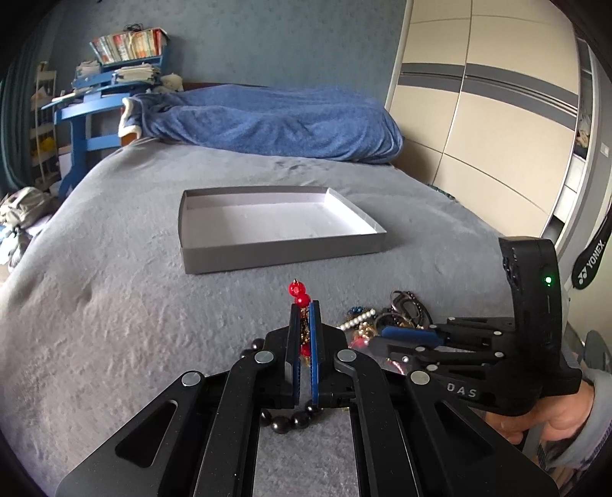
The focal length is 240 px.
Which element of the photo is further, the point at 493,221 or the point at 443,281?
the point at 493,221

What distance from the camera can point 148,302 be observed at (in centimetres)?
19.9

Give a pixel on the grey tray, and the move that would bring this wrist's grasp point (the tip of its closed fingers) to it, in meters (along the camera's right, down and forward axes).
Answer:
[283,252], offset (-0.027, -0.035, 0.151)

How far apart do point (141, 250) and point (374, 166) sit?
1065 mm

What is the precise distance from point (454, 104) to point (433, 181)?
24.40 inches

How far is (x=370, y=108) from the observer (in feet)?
3.431

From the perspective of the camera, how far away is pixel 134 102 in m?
0.643

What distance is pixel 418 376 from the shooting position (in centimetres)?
6.1

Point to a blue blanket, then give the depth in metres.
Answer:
(268,122), 0.927 metres

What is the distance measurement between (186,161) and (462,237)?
82.0 centimetres

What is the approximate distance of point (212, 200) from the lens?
387mm

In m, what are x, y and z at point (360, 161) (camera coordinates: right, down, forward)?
(0.272, -0.454, 1.095)

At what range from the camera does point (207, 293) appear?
0.752 feet

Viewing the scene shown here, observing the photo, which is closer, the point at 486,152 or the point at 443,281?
the point at 443,281

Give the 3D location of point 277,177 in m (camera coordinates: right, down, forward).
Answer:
(-0.075, -0.200, 0.605)

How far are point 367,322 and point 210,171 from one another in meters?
0.553

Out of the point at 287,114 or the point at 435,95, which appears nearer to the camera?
the point at 287,114

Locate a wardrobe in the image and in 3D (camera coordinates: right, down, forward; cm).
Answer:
(478, 114), at (111.2, -89.3, 101.4)

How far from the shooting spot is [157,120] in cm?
74.4

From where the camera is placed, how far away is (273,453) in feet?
0.371
